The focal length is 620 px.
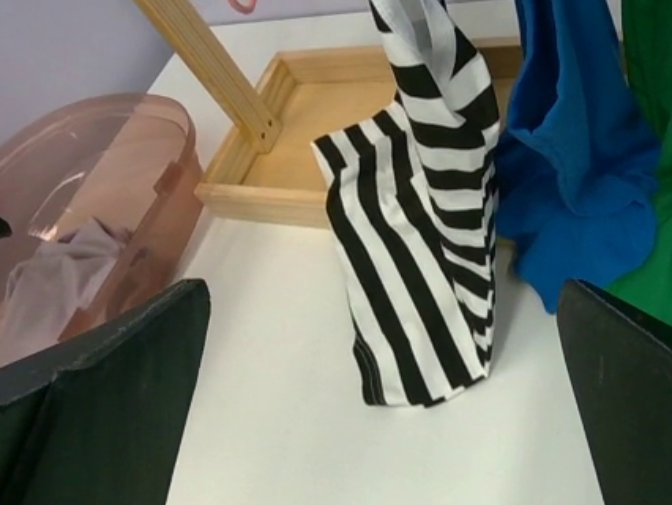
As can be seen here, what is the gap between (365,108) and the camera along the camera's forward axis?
0.758 m

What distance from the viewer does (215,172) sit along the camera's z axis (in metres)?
0.743

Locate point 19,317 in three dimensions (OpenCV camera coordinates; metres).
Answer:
(-0.342, 0.070, 0.701)

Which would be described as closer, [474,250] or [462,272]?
[474,250]

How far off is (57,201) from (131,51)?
0.296m

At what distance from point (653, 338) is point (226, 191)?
0.641 metres

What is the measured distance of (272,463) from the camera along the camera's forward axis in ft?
1.837

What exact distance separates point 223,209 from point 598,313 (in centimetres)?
65.3

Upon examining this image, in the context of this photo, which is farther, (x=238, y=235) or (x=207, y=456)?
(x=238, y=235)

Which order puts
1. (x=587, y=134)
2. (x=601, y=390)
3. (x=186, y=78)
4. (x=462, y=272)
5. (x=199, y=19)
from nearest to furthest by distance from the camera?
(x=601, y=390) < (x=587, y=134) < (x=462, y=272) < (x=199, y=19) < (x=186, y=78)

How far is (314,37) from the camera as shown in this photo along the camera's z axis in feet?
2.963

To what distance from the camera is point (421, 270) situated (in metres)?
0.581

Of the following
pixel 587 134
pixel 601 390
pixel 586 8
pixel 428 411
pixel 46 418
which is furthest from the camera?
pixel 428 411

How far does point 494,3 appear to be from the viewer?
77.3 cm

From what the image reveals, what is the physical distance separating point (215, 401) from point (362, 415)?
15.9cm

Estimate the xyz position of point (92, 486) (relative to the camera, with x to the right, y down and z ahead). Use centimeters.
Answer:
(-3.7, 3.5, 9.8)

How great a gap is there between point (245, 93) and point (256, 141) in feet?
0.206

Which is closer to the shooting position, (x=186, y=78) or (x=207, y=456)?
(x=207, y=456)

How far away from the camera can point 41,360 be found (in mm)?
101

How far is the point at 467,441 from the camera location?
49.4cm

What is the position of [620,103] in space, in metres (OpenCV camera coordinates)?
(0.205, -0.107, 0.423)

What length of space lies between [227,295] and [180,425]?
1.845 feet

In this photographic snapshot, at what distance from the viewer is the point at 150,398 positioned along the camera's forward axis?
11.9cm
